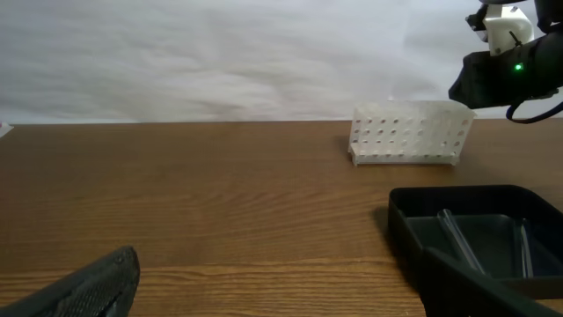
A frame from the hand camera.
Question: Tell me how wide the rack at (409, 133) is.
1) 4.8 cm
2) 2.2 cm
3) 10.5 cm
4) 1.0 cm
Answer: 3

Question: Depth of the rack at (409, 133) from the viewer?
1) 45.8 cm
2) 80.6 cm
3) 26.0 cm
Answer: 1

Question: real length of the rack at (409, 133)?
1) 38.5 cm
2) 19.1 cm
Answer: 2

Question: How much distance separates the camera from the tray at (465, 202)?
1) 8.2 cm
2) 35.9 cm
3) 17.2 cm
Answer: 2

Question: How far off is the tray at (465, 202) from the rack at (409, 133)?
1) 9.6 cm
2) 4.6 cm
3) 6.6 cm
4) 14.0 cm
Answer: 4

